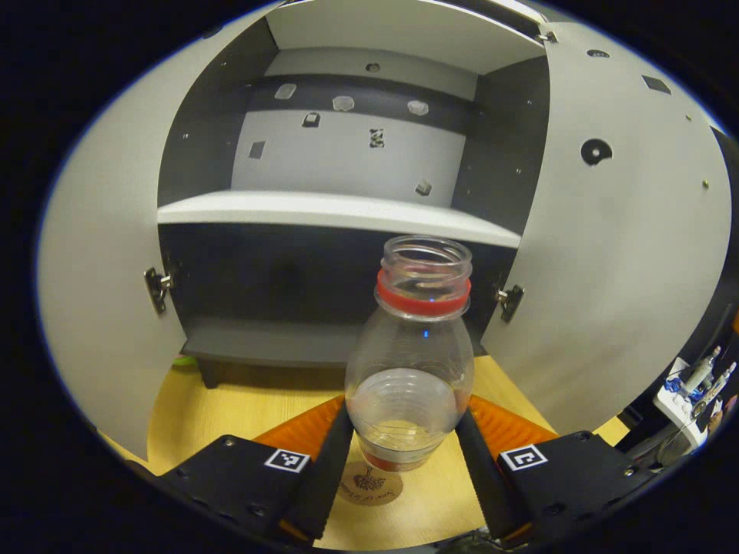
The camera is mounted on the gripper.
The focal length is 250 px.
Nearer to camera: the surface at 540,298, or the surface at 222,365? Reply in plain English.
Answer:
The surface at 540,298 is nearer.
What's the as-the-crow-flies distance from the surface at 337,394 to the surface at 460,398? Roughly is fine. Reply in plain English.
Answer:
I get 35 cm.
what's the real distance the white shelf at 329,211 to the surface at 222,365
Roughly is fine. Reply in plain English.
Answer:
Just about 39 cm.
